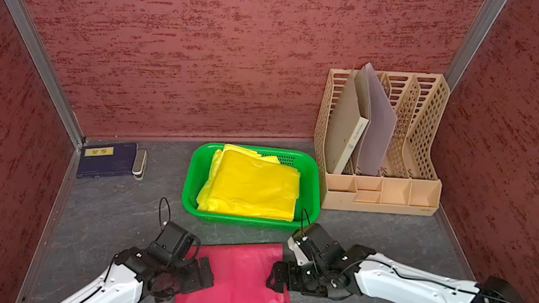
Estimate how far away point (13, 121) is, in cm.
90.7
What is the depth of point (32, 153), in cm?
99.0
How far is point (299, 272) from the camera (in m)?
0.774
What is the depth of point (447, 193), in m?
1.102
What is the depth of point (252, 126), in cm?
122.6
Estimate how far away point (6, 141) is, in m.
0.872
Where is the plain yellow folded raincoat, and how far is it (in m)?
(242, 181), 1.020 m
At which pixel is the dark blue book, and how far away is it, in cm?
(108, 159), 116.9 cm
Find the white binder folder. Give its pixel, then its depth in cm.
(342, 141), 96.7 cm
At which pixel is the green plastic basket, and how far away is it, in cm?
(298, 157), 106.5 cm
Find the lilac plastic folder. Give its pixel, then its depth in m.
(382, 122), 0.950 m
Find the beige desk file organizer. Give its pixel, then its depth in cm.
(409, 183), 101.0 cm
